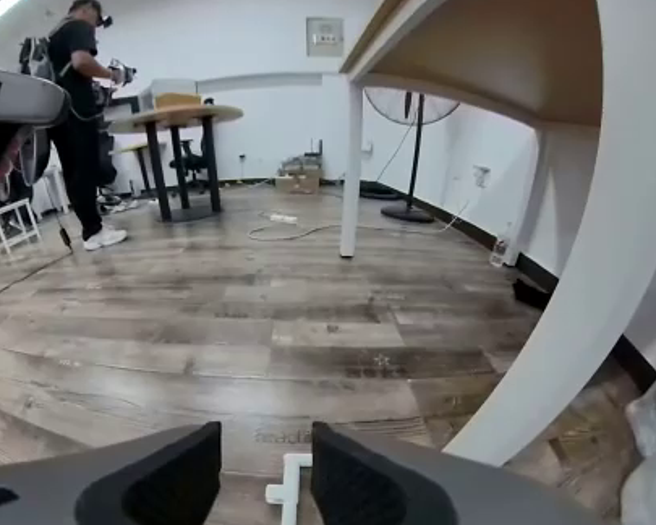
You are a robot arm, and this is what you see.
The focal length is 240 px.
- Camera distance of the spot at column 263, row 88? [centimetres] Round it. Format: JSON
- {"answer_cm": 275}
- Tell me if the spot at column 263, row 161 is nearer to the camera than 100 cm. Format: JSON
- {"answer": false}
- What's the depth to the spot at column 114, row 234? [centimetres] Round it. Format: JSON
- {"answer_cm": 112}
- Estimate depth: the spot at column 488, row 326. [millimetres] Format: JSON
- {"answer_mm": 705}
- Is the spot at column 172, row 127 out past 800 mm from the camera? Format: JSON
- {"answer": true}
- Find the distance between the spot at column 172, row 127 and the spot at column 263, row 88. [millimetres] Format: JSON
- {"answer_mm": 1632}
